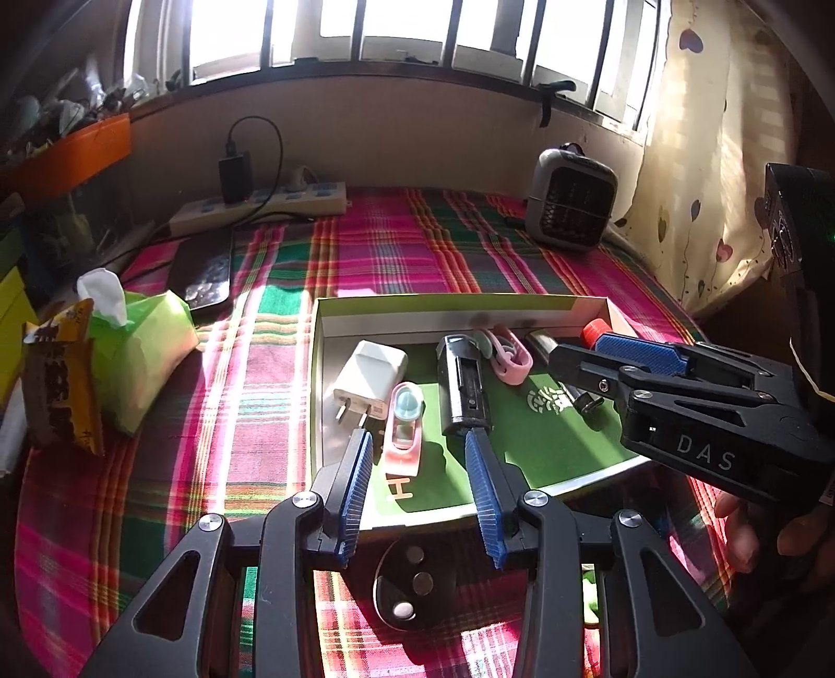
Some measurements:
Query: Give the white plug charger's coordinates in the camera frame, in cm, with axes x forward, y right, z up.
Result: [18.4, -2.3, -0.8]
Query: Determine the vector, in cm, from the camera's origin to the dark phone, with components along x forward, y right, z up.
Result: [26.2, -21.5, 8.8]
